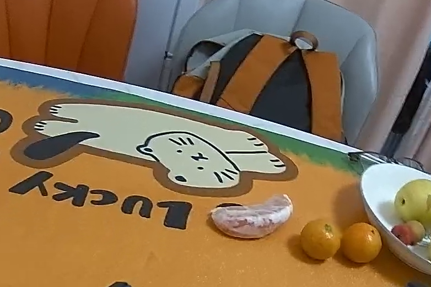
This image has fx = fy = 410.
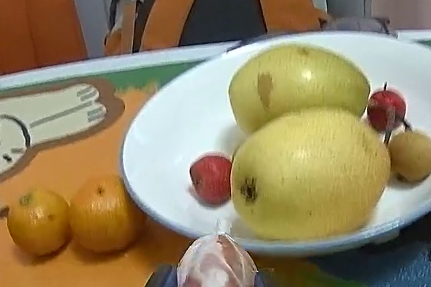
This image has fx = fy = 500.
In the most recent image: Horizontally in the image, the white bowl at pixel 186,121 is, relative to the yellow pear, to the left.
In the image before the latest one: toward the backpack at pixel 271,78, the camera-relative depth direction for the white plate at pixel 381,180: farther
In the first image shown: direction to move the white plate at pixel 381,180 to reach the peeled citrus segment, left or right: left
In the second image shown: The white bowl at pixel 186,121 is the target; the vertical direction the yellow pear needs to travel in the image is up.
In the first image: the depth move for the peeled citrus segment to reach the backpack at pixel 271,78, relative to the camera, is farther
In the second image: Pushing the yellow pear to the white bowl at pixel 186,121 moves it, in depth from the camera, farther
